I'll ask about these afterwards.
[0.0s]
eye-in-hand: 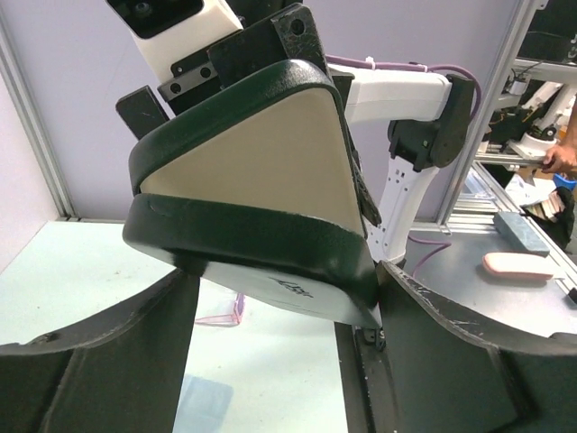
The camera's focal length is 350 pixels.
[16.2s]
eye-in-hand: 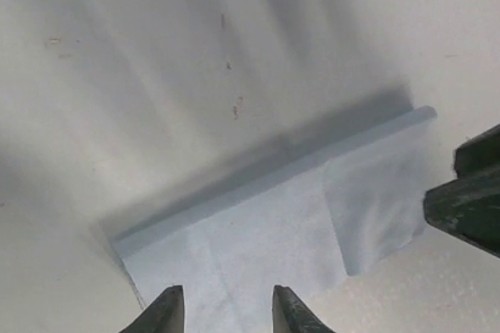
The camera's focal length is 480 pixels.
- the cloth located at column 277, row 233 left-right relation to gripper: right
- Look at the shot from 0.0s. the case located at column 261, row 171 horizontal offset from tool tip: left by 0.007 m
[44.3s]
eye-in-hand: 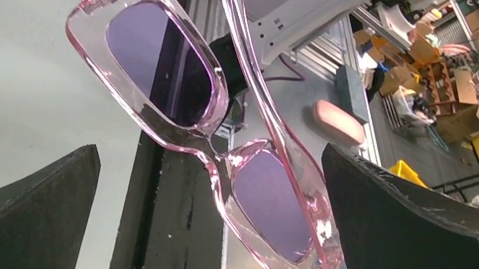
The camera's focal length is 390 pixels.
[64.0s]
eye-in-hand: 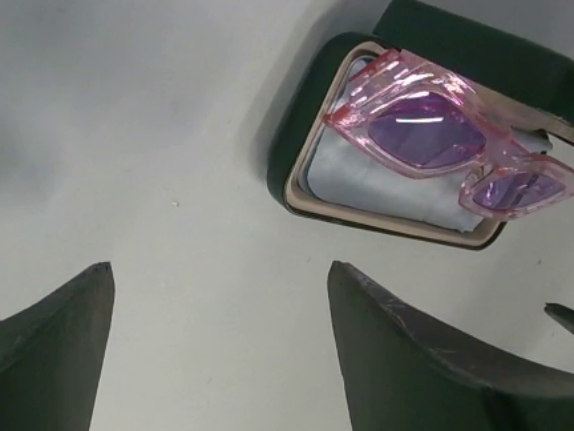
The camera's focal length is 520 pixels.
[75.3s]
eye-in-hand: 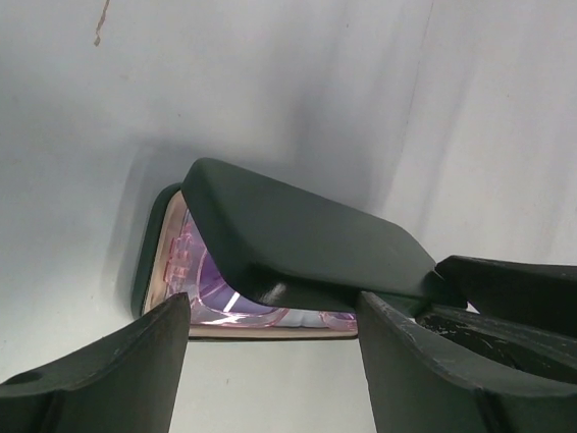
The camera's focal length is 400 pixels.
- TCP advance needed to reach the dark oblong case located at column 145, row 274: 0.020 m
